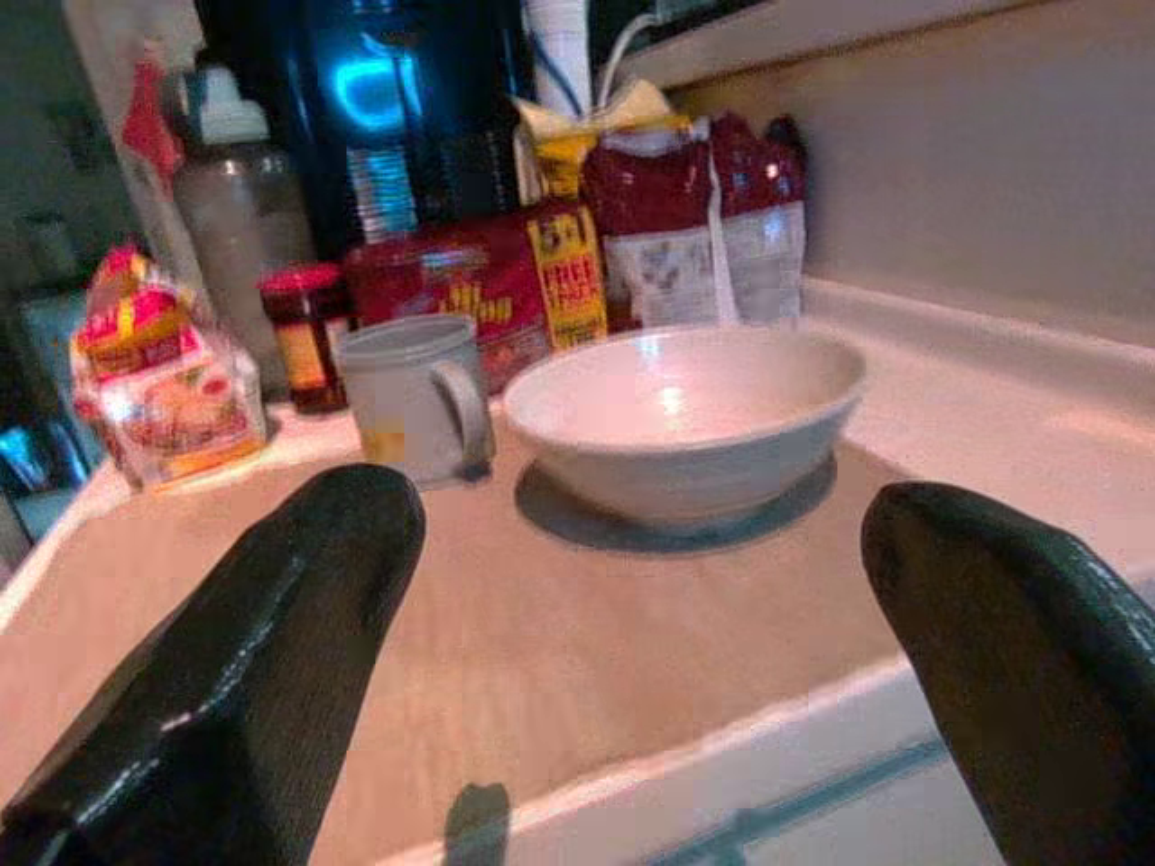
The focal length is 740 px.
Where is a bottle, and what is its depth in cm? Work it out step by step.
Position in the image: (239, 188)
Edges: (195, 250), (303, 211)
Size in the image = sqrt((303 - 195)^2 + (250 - 211)^2) = 115 px
Physical size: about 8.5 cm
Distance from the camera = focal length * physical size / size in the image = 740 * 8.5 / 115 = 54.7 cm
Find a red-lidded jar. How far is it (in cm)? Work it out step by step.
Position in the image: (307, 302)
Edges: (296, 267), (340, 409)
Size in the image = sqrt((340 - 296)^2 + (409 - 267)^2) = 149 px
Physical size: about 10.7 cm
Distance from the camera = focal length * physical size / size in the image = 740 * 10.7 / 149 = 53.1 cm
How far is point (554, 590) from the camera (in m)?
0.293
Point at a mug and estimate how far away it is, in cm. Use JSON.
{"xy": [415, 379], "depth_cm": 36.6}
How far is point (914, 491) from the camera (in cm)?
9.5
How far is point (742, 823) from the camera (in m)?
0.232
